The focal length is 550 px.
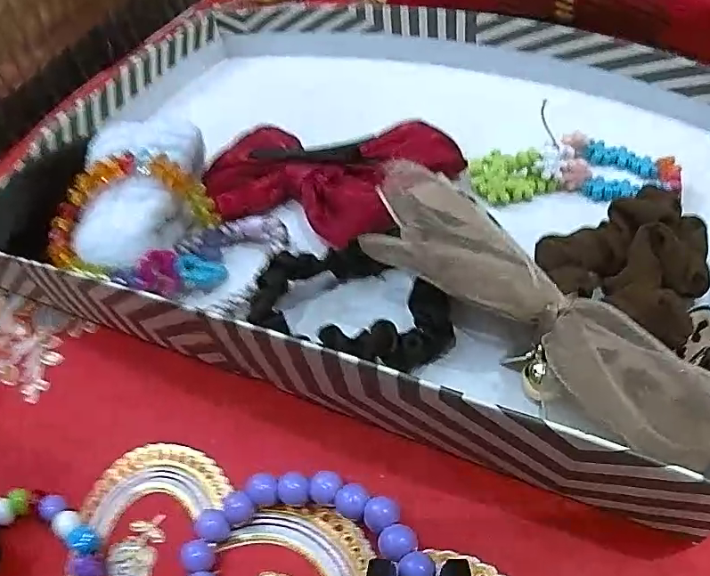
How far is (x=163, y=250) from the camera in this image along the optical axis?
193mm

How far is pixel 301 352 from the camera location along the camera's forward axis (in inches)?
5.32

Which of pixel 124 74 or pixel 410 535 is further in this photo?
pixel 124 74

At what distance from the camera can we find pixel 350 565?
12.8 cm

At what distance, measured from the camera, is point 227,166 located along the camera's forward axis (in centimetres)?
22.7

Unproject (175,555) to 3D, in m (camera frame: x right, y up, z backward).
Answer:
(-0.054, -0.073, -0.138)

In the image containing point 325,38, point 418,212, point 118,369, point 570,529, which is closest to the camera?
point 570,529

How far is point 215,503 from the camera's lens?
147 millimetres

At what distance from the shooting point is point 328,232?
202 mm

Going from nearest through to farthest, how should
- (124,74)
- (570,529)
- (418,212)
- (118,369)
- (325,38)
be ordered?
1. (570,529)
2. (418,212)
3. (118,369)
4. (124,74)
5. (325,38)

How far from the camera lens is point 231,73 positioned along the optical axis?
1.117 feet

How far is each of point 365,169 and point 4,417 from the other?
174mm

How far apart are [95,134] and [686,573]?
28.9cm

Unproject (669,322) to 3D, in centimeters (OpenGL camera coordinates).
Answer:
(8.8, -0.5, -13.7)

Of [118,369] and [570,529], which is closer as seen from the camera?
[570,529]

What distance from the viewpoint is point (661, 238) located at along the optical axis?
154 mm

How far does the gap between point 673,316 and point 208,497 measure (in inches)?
5.71

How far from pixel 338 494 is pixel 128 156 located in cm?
15.3

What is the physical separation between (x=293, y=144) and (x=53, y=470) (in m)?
0.164

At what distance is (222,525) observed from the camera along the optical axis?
137mm

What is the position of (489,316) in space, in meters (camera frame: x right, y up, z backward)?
(0.043, -0.008, -0.173)

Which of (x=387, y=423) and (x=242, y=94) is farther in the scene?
(x=242, y=94)

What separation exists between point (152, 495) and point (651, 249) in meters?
0.172
